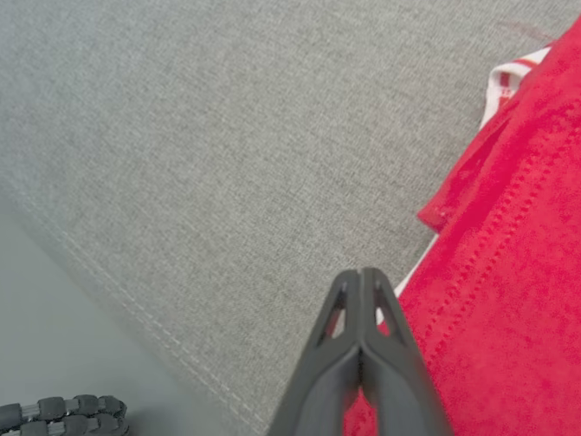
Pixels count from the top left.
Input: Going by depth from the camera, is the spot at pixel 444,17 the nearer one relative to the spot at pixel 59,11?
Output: yep
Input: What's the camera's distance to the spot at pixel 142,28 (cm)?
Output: ~23.7cm
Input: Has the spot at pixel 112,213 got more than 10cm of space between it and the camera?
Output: yep
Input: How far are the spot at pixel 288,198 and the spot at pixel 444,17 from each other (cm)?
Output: ~10.5cm
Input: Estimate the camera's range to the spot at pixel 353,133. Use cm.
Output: ~18.2cm
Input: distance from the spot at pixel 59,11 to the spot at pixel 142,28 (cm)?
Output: ~5.8cm
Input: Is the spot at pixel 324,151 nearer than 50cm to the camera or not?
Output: yep
